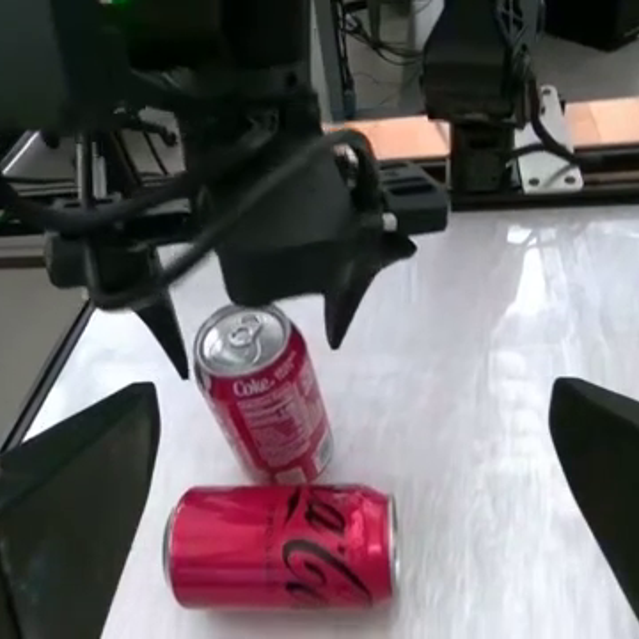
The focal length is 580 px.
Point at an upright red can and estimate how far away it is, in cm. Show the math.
Pixel: (260, 414)
Opposite edges: (212, 409), (317, 379)
Span in pixels = √((317 - 212)² + (409 - 379)²) = 109 px
True span ≈ 5.9 cm
Distance = focal length × true span / span in pixels = 580 × 5.9 / 109 = 31.4 cm
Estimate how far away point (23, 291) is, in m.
2.06
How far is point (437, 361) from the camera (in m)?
0.43
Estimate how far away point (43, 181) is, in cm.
72.5
